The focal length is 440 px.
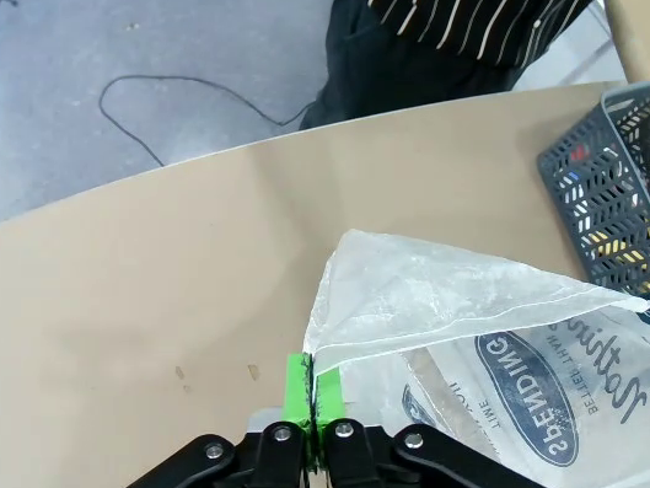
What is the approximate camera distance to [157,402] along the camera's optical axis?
1.032 ft

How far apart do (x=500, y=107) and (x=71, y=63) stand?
150.2cm

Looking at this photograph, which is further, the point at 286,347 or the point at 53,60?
the point at 53,60

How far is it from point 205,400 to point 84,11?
1735mm

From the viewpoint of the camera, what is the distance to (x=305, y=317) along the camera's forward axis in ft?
1.186

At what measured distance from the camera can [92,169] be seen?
4.151 feet

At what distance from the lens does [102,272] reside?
1.090 ft

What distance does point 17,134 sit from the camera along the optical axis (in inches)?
48.80

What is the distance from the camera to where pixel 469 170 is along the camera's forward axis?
442mm

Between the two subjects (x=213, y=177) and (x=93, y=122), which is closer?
(x=213, y=177)

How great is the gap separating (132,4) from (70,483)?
1.727 m

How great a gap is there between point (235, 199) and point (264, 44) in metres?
1.345

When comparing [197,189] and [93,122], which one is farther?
[93,122]

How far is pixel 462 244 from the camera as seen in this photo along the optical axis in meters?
0.416

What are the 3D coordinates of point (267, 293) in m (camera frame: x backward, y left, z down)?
(-0.360, 0.048, 0.040)

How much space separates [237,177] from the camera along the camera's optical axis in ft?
1.252

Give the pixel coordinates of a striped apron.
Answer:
(483, 5)

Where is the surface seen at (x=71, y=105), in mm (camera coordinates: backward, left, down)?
(-1305, 863, -487)
